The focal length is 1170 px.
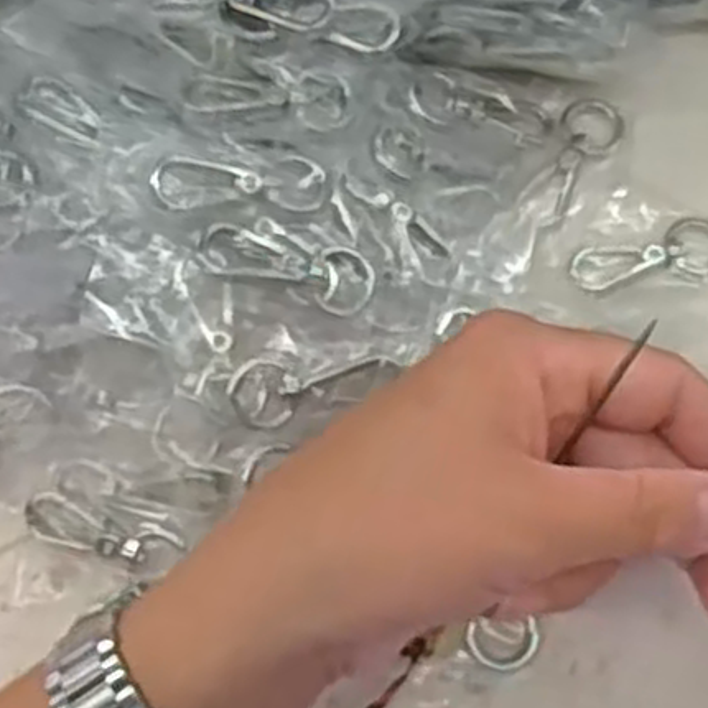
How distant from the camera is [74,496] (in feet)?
1.27

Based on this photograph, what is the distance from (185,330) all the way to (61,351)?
0.169ft

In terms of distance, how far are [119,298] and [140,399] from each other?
44 millimetres

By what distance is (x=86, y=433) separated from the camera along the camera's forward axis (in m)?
0.39

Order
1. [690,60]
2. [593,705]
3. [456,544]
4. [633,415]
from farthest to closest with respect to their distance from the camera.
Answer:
[690,60]
[593,705]
[633,415]
[456,544]

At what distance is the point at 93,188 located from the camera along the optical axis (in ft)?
1.20

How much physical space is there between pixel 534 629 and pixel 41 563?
15.9cm

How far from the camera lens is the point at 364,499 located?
0.28 meters

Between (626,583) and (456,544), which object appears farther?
(626,583)

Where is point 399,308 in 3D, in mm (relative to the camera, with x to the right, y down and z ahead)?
(15, -15, 384)

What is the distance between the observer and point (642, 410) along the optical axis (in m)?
0.32

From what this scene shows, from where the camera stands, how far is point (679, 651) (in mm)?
363

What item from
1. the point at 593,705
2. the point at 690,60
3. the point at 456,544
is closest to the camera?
the point at 456,544

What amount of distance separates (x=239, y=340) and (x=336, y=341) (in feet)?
0.10

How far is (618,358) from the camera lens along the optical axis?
306 mm

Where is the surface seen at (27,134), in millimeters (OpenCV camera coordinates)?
(-101, -68, 371)

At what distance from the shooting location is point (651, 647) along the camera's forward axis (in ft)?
1.19

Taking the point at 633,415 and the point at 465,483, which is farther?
the point at 633,415

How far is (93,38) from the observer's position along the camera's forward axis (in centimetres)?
38.5

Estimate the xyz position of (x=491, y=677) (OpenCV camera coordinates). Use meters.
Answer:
(0.043, 0.101, 0.365)

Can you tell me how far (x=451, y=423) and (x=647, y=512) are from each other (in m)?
0.06

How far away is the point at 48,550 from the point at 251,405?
3.24 inches
